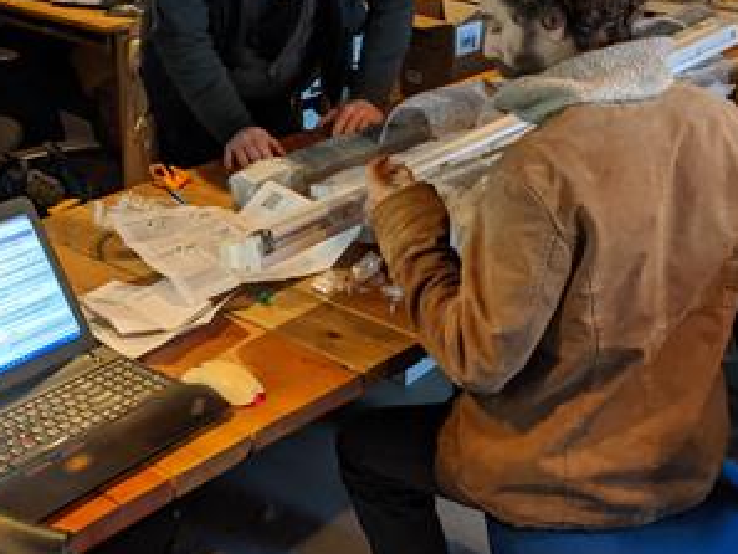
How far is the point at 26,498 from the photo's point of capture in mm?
1584

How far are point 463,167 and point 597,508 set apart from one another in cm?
70

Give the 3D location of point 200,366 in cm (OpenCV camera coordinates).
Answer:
(-24, 13, 189)

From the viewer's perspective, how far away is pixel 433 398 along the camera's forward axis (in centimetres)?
334

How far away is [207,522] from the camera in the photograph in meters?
2.82

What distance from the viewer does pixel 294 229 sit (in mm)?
2145

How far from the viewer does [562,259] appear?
1.69m

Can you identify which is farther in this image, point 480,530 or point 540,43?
point 480,530

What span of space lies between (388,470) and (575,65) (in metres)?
0.73

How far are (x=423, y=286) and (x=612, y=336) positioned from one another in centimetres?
27

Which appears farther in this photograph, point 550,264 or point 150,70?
point 150,70

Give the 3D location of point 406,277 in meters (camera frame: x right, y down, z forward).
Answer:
(0.05, 0.00, 1.88)

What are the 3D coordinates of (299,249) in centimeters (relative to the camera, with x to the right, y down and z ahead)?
(-11, -5, 216)

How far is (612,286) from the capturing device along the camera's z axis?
68.6 inches

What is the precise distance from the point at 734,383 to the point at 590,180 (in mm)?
1903

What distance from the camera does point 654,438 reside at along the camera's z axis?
74.0 inches

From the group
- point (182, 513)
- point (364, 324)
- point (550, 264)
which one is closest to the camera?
point (550, 264)

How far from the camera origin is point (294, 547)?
2.76 meters

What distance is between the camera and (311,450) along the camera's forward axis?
3064mm

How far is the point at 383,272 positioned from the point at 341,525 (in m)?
0.87

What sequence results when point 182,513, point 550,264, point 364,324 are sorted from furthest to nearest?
point 182,513
point 364,324
point 550,264

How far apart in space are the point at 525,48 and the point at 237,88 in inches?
43.9

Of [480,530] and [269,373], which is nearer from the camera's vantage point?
[269,373]
